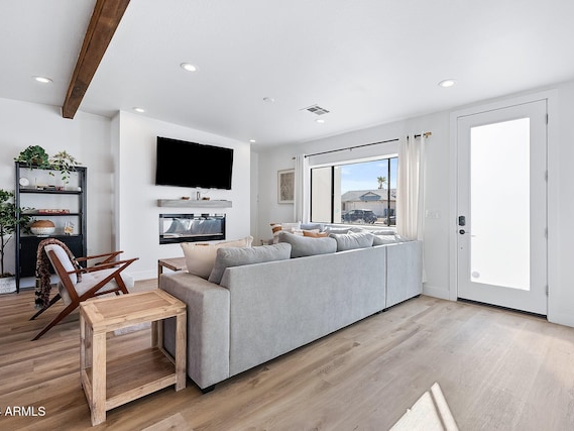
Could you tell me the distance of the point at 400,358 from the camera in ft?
7.31

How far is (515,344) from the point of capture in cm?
247

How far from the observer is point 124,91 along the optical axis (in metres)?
3.58

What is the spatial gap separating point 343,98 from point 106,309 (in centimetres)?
324

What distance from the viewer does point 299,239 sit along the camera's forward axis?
2.50 meters

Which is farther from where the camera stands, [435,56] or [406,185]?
[406,185]

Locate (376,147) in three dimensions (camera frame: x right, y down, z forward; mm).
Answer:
(1488, -1116, 4737)

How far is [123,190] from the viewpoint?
14.7 feet

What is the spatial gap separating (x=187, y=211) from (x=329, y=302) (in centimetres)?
352

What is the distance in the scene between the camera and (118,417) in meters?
1.60

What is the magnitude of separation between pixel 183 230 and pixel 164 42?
130 inches

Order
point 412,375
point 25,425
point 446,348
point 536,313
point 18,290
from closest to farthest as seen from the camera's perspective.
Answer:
1. point 25,425
2. point 412,375
3. point 446,348
4. point 536,313
5. point 18,290

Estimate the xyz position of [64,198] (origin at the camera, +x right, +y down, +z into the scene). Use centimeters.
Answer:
(-333, -26, 444)

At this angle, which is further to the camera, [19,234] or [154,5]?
[19,234]

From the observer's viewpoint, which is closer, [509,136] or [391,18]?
[391,18]

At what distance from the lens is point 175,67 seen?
2908 millimetres

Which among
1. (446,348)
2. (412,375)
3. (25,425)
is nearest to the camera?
(25,425)

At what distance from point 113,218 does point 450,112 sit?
5266 mm

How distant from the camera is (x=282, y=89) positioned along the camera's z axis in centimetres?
335

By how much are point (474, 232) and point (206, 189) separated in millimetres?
4354

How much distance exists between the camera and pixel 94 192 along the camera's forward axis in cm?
467

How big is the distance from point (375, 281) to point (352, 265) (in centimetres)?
49

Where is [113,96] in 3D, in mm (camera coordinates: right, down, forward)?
(-2205, -1518, 3763)
